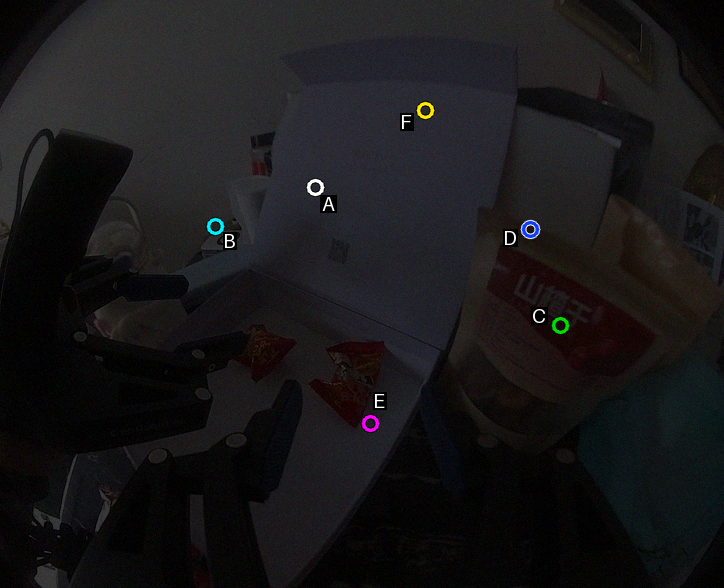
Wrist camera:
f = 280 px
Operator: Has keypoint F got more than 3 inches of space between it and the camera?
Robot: Yes.
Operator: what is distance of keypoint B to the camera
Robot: 20.3 inches.
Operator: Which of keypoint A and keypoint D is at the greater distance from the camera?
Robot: Keypoint A.
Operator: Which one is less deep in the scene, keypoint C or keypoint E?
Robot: Keypoint C.
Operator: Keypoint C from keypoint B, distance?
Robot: 23.8 inches.
